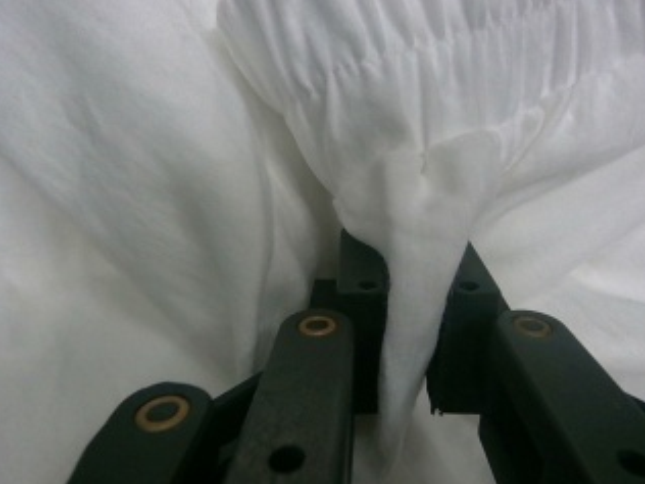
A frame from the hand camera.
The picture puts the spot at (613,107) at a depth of 105 millimetres.
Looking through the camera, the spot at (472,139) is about 94 millimetres away.
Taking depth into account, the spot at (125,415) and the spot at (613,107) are 122 millimetres apart.
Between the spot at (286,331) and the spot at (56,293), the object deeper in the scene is the spot at (56,293).
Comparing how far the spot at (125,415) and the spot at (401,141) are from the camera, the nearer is the spot at (125,415).
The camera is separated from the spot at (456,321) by 76 millimetres.
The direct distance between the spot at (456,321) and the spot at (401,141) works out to 39 millimetres.
